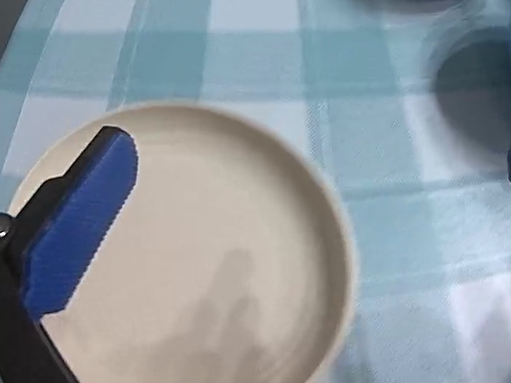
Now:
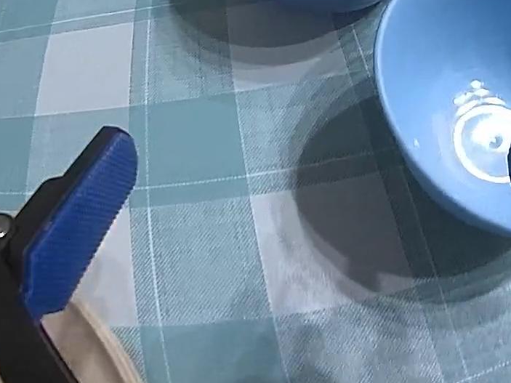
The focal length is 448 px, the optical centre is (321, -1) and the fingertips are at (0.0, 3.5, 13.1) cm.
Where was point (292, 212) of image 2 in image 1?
[434, 109]
